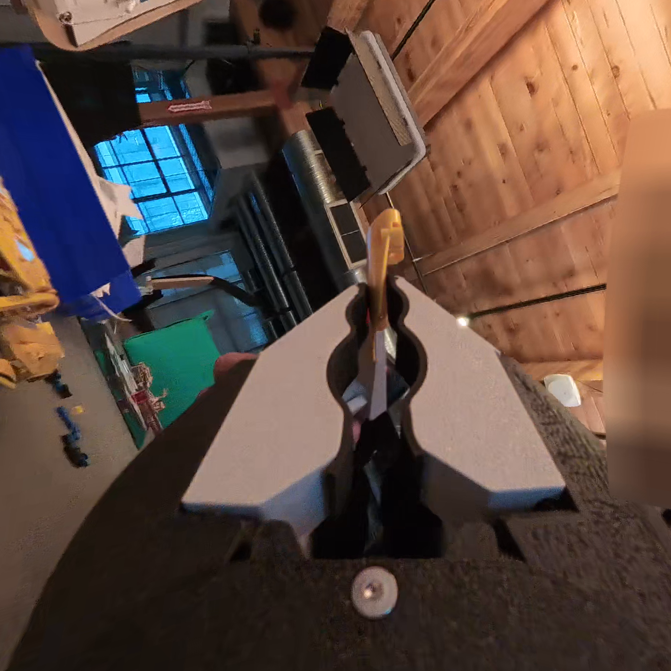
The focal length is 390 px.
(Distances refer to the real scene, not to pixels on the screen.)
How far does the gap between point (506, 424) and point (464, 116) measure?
361.4 cm

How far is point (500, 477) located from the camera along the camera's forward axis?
6.6cm

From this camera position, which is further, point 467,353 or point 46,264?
point 46,264

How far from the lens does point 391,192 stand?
4.190 metres

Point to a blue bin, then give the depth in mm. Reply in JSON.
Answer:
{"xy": [34, 167], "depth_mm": 479}

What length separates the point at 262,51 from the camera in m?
0.774

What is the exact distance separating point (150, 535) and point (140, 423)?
956 millimetres

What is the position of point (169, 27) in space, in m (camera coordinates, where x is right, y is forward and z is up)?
(-1.863, 4.732, 3.614)

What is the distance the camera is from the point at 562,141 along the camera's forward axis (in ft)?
7.864

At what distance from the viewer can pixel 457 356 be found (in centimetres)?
9.3

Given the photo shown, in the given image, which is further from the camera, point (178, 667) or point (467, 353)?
point (467, 353)

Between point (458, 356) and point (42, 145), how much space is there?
570mm

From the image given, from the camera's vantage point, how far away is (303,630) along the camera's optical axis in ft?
0.159

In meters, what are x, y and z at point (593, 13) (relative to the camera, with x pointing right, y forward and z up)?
(1.491, 1.980, 1.844)

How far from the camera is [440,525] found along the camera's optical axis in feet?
0.785

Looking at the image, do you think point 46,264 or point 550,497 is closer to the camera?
point 550,497

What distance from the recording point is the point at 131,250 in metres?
0.539

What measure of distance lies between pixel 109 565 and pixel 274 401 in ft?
0.119
